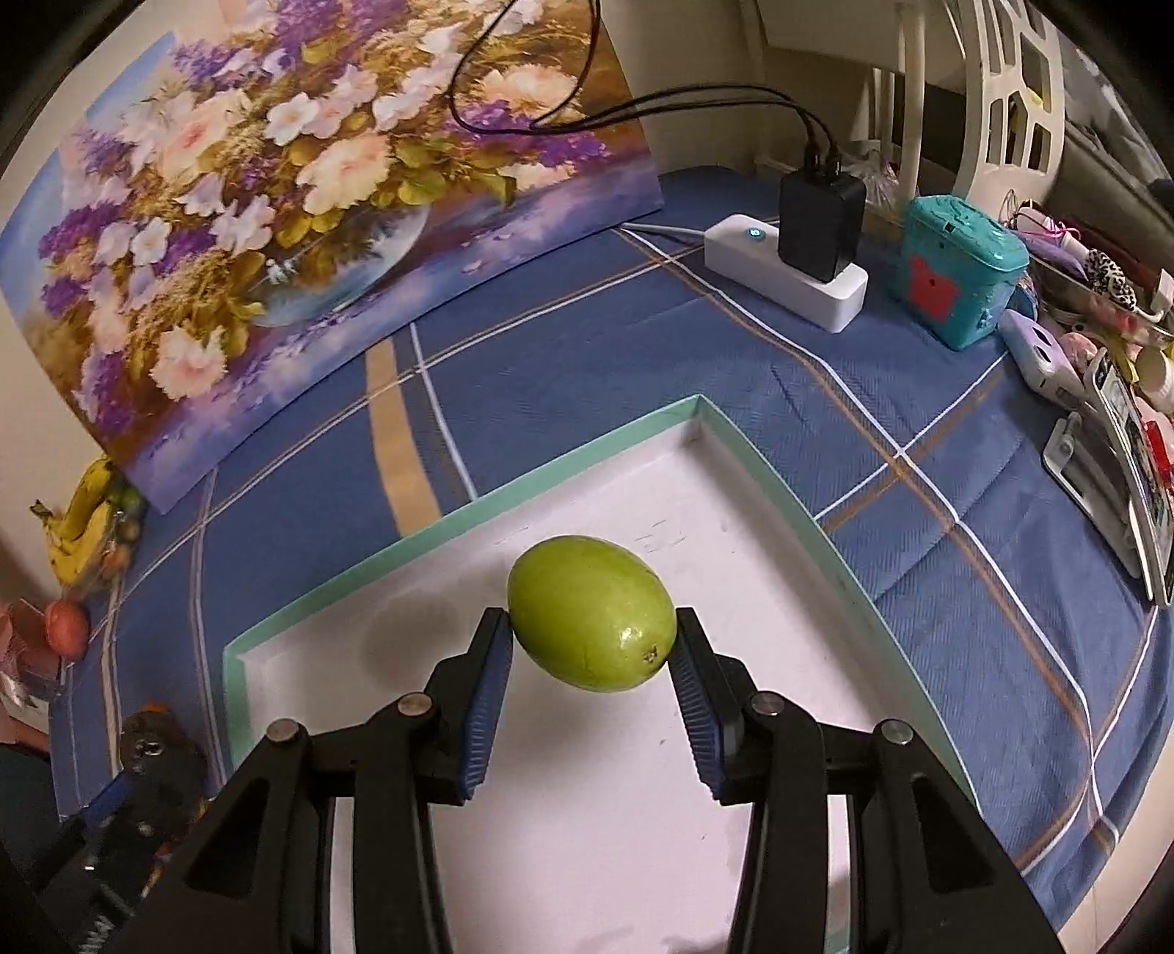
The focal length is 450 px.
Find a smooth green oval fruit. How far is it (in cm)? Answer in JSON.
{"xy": [593, 614], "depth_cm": 9.6}
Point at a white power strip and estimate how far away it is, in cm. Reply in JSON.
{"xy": [739, 246], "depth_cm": 25.7}
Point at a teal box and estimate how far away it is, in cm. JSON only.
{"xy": [939, 289], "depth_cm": 19.7}
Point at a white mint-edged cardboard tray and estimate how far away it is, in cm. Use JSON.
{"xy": [593, 842], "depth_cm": 14.0}
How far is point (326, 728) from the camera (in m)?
0.182
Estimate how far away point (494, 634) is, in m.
0.102
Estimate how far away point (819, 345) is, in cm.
23.5
